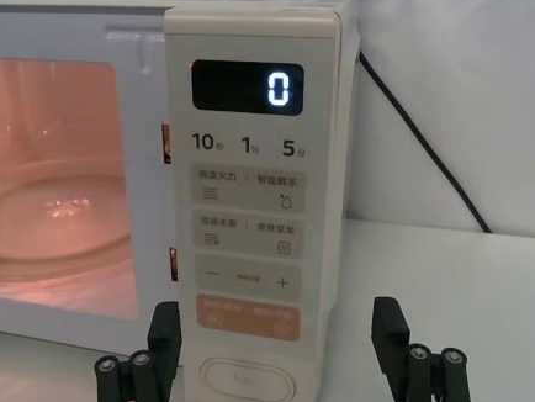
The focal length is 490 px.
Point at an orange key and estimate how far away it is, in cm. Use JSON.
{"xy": [248, 321], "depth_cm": 26.8}
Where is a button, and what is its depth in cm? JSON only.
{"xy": [248, 380], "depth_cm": 28.4}
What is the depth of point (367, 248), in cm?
50.8
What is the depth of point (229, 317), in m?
0.27
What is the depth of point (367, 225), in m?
0.55
